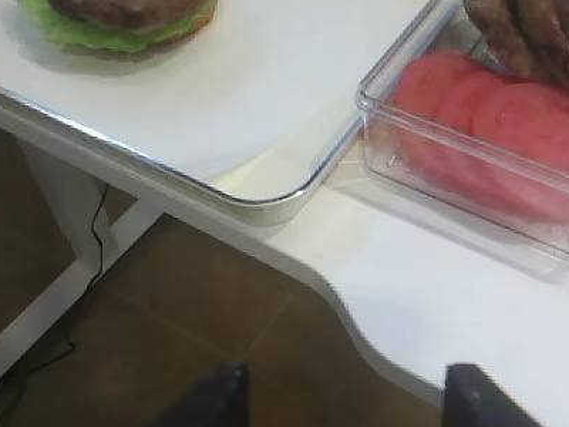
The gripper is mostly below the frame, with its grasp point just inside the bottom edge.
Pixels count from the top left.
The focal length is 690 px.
to reach the tomato slice located at <536, 121> the gripper should move how much each direction in its frame
Go 0.093 m right, 0.011 m up and 0.235 m forward.
